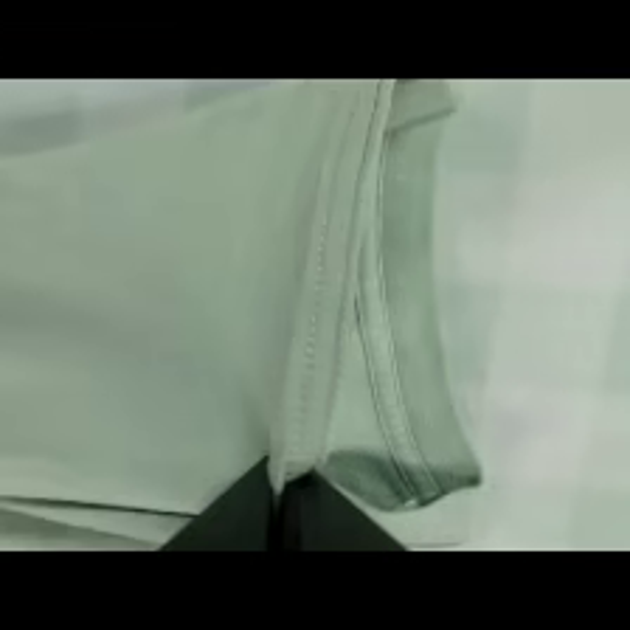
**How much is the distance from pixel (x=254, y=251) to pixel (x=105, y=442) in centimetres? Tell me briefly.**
Pixel (x=254, y=251) and pixel (x=105, y=442) are 10.1 centimetres apart.

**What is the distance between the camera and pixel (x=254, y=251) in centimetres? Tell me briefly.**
The camera sees pixel (x=254, y=251) at a depth of 24.5 centimetres.

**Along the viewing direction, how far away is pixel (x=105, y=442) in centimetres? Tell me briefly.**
Pixel (x=105, y=442) sits 26.7 centimetres from the camera.

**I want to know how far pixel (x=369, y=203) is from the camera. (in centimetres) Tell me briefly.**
Pixel (x=369, y=203) has a depth from the camera of 23.4 centimetres.

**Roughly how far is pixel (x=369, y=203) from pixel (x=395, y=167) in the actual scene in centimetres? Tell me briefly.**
The distance separating pixel (x=369, y=203) and pixel (x=395, y=167) is roughly 1.5 centimetres.

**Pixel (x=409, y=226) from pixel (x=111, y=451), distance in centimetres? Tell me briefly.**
Straight-line distance, pixel (x=409, y=226) to pixel (x=111, y=451): 15.0 centimetres.

